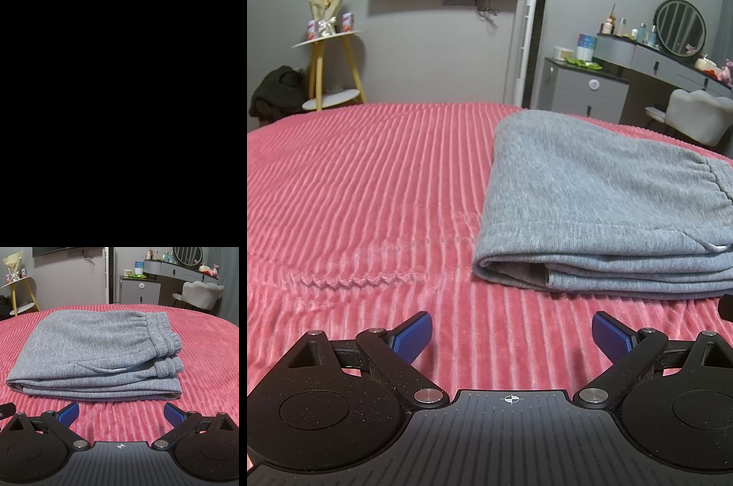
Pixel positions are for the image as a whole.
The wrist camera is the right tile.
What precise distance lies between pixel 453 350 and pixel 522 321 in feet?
0.186

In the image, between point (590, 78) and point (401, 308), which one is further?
point (590, 78)

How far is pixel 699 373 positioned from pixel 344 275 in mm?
254

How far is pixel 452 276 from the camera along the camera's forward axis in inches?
9.24

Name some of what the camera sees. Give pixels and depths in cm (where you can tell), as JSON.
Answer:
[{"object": "yellow-legged side table", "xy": [319, 74], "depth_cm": 114.6}, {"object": "round mirror", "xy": [679, 28]}, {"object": "pink ribbed bedspread", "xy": [359, 208], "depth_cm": 29.0}]

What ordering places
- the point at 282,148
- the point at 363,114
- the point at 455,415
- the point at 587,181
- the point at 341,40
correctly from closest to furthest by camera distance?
the point at 455,415
the point at 587,181
the point at 282,148
the point at 363,114
the point at 341,40

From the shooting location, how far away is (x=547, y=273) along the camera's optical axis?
0.712 ft

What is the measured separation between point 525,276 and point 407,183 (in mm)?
193

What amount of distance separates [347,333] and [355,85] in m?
1.900

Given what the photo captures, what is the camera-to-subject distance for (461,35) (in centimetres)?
139.2

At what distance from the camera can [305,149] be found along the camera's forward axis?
0.390 meters

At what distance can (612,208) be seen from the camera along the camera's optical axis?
244 millimetres

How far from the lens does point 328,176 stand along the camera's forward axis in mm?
335

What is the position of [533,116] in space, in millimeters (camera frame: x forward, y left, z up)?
(335, -54, 164)

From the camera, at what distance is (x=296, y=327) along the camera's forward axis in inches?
7.16

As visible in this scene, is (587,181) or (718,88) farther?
(718,88)

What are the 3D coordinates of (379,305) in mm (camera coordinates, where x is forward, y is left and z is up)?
(213, 90, -50)

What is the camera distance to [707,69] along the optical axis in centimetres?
116.1
